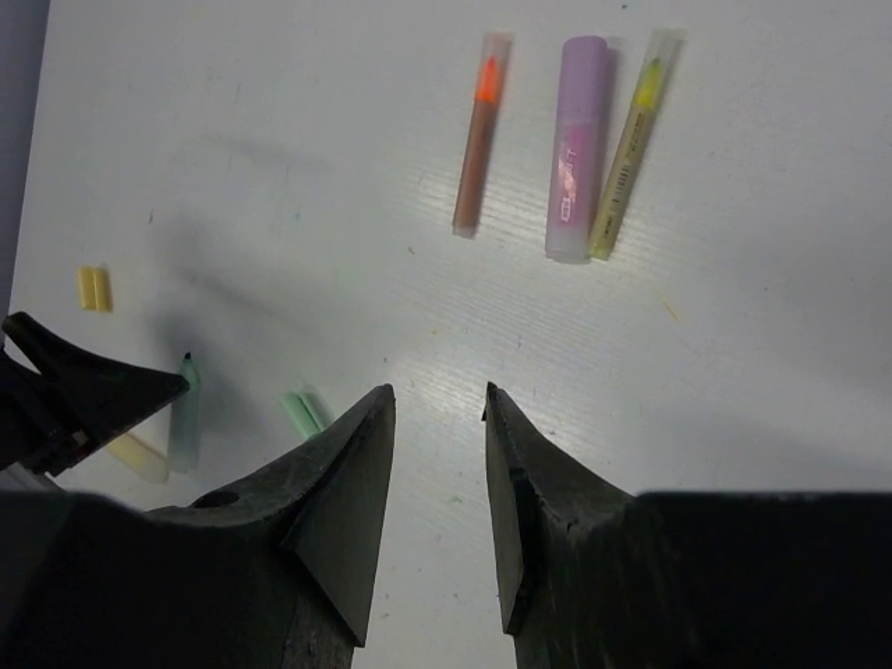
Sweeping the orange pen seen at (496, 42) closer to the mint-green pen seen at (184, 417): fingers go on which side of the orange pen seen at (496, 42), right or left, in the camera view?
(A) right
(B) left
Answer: A
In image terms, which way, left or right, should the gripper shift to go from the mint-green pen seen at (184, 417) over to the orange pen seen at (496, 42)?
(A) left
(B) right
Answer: B
